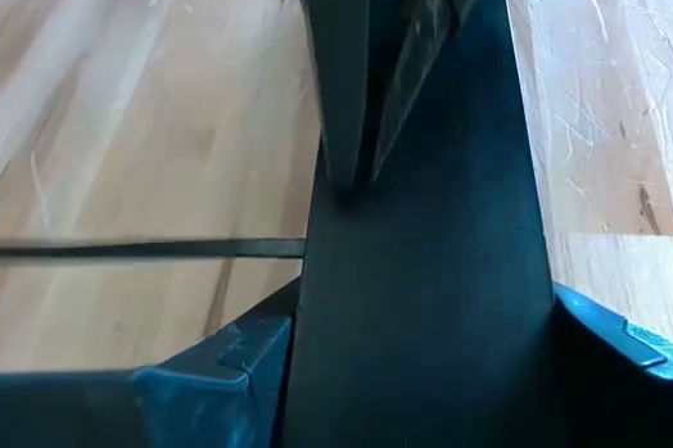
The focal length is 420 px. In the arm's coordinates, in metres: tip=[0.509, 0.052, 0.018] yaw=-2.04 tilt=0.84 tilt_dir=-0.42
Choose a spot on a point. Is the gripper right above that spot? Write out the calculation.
Point: at (343, 139)
Spot straight below the gripper: (421, 287)
Error right in the picture ≈ -0.016 m
Error up in the picture ≈ 0.016 m
Picture right, in the arm's axes = (cos(yaw), sin(yaw)) = (cos(-2.04), sin(-2.04)) = (-0.452, -0.892)
Picture up, in the arm's axes = (-sin(yaw), cos(yaw)) = (0.892, -0.452)
Move = error right × picture right + error up × picture up = -0.016 × (-0.452, -0.892) + 0.016 × (0.892, -0.452) = (0.022, 0.007) m
New position = tip + move = (0.509, 0.052) + (0.022, 0.007) = (0.531, 0.059) m
Distance to move = √(0.022² + 0.007²) = 0.023 m
Lined up (within 0.02 m)? 0.023 ≥ 0.02, so no
